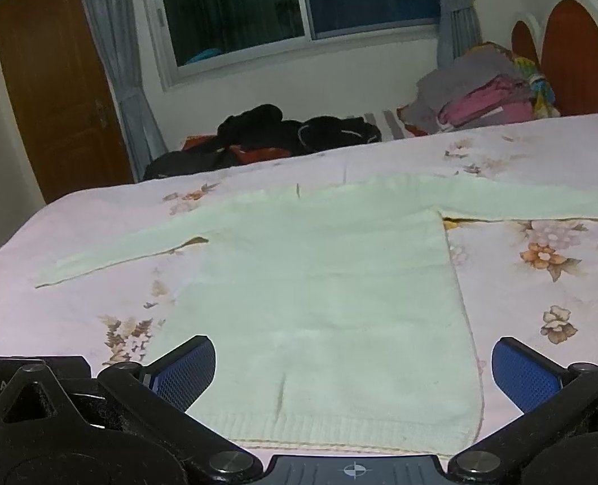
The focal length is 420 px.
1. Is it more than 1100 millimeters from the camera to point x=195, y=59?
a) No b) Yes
b) Yes
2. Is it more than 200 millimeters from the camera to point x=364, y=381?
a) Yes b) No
a) Yes
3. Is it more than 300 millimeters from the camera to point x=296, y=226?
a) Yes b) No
a) Yes
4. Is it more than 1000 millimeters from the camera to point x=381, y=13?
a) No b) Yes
b) Yes
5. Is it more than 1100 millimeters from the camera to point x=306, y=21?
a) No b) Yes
b) Yes
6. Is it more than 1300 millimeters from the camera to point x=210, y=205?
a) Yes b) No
b) No
